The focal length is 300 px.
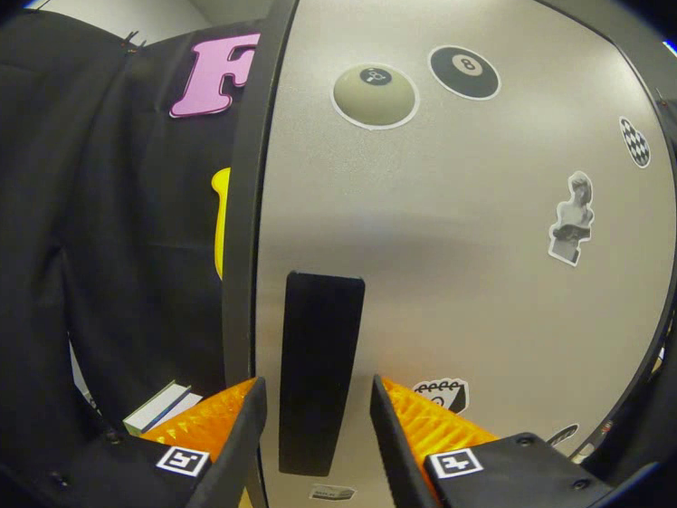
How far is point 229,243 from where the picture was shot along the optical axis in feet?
0.458

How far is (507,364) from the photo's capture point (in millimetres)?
147

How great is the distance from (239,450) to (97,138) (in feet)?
3.108

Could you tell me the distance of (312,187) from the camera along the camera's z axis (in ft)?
0.456

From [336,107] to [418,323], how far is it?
0.439 feet

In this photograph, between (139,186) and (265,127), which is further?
(139,186)

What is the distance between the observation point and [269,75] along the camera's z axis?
132 millimetres

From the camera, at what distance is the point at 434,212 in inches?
5.46

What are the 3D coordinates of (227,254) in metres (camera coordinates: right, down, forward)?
(-0.055, 0.000, 0.140)

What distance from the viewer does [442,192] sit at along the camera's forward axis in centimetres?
13.8

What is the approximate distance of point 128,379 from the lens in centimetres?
60.2

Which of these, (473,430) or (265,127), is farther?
(265,127)

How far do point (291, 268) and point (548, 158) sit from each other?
0.536ft

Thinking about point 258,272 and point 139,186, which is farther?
point 139,186

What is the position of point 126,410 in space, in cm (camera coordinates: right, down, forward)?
(-64.6, 54.3, 60.6)

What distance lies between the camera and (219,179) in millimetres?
590

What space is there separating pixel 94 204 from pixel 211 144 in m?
0.382
